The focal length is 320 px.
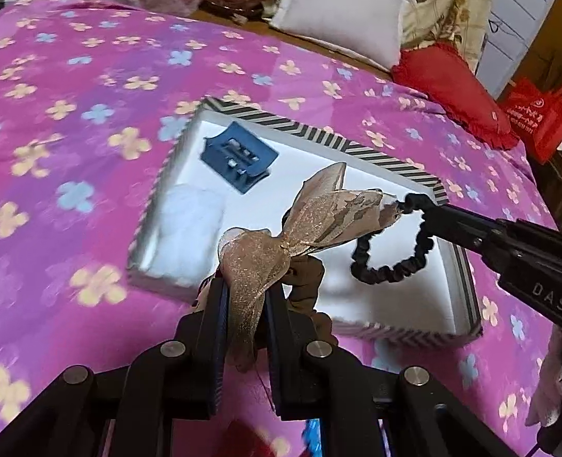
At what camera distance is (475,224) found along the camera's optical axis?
163mm

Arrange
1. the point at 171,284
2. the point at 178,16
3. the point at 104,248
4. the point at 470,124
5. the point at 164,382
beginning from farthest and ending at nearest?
the point at 470,124 > the point at 178,16 > the point at 104,248 > the point at 171,284 > the point at 164,382

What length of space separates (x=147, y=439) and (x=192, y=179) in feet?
0.898

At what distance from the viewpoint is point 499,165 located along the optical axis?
0.643 meters

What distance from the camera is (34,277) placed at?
191 mm

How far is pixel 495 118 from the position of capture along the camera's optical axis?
0.691m

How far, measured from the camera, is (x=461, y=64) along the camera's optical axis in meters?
0.794

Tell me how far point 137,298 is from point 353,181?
279mm

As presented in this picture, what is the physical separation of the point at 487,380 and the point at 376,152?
0.311 metres

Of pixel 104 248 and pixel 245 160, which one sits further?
pixel 245 160

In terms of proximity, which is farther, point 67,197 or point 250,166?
point 250,166

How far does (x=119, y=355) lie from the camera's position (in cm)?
18.9

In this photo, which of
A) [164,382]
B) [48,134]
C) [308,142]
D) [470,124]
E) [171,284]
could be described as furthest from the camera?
[470,124]

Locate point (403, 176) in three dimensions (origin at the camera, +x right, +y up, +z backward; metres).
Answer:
(0.166, 0.068, -0.402)

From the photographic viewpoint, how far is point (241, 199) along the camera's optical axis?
306mm

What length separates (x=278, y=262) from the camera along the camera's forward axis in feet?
0.376

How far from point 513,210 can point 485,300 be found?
31.9 cm

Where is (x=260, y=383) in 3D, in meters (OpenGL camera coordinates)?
(-0.013, -0.114, -0.215)

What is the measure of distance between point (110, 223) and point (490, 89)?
1.546 metres

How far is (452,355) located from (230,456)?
240mm

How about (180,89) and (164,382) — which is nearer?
(164,382)

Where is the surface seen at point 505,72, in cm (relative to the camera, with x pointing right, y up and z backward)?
(104.1, 66.7, -104.1)

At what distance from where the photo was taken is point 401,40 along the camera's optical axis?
2.902 feet
